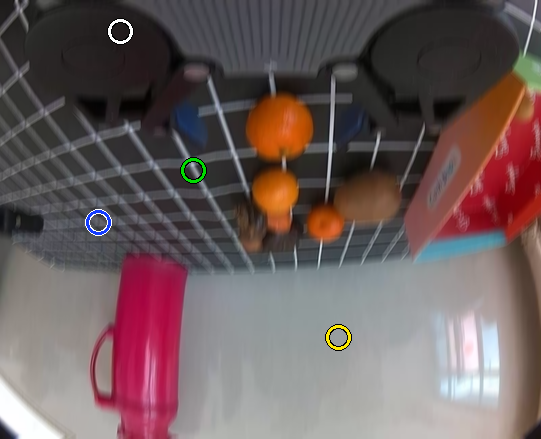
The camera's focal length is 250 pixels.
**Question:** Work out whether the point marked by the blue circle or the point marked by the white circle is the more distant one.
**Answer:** The point marked by the blue circle

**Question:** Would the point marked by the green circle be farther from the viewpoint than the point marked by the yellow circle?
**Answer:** No

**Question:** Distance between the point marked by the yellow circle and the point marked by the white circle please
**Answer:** 47.4cm

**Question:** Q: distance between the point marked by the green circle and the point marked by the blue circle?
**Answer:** 21.0cm

